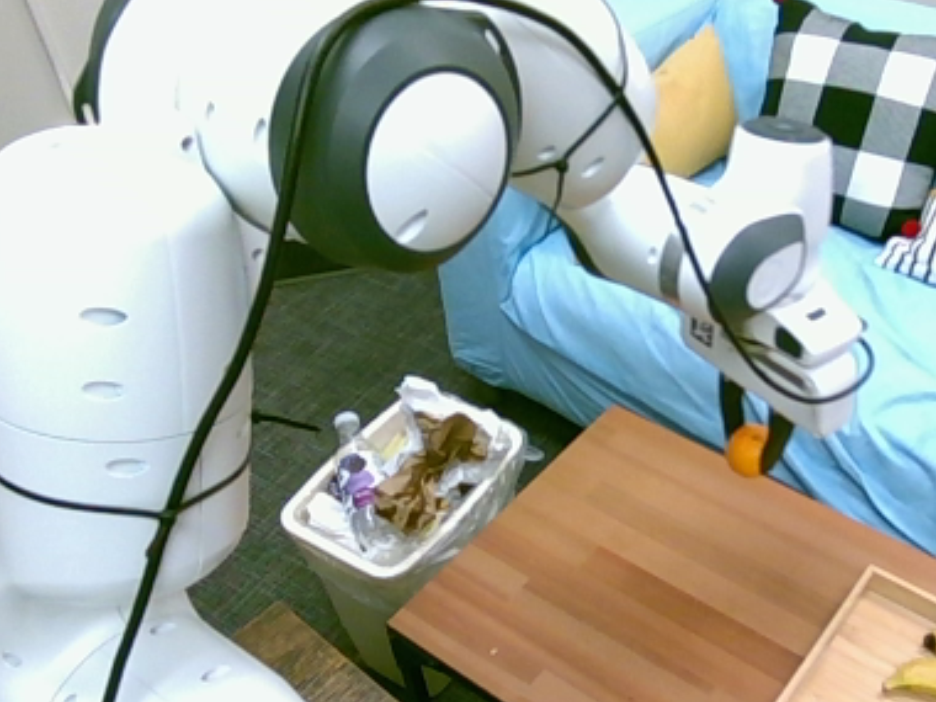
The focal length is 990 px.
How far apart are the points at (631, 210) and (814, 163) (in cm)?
14.3
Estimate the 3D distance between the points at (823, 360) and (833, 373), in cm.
1.4
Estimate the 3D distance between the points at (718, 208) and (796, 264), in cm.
7.8
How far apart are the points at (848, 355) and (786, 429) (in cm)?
12.0
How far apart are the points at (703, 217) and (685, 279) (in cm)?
4.6
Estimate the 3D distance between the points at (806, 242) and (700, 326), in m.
0.206
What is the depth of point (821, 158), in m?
0.760
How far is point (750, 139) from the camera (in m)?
0.753
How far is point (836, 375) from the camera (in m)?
0.838
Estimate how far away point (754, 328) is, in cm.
85.0
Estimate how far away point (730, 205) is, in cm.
73.4
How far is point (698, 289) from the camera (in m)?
0.739
